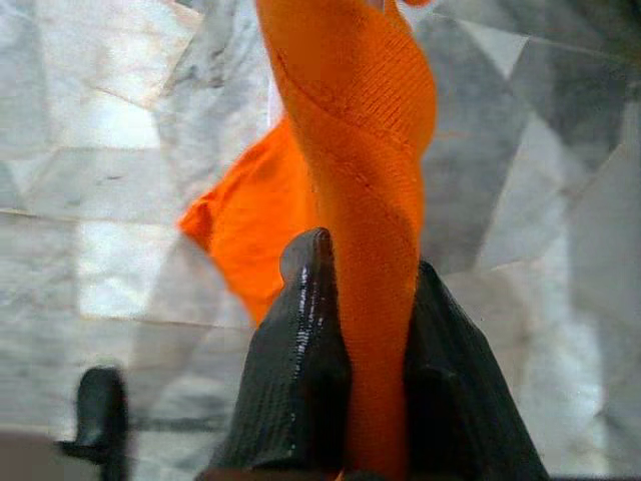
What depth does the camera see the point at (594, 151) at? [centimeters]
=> 79.1 centimeters
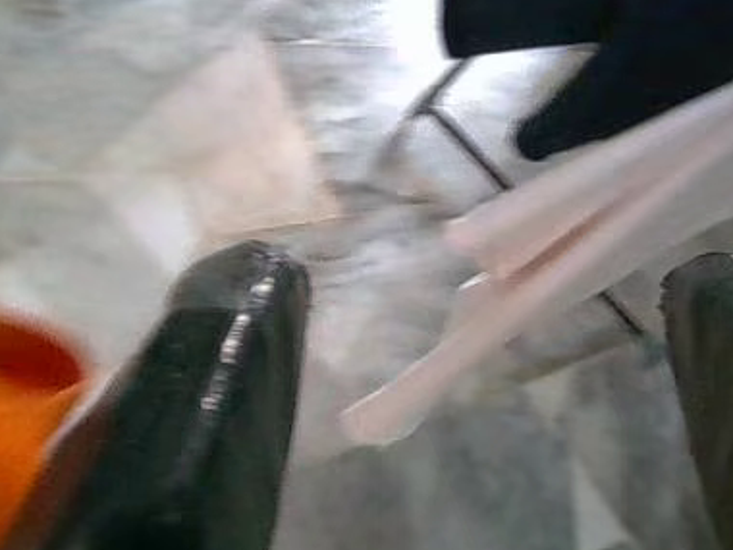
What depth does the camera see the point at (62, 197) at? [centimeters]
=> 94.0 centimeters
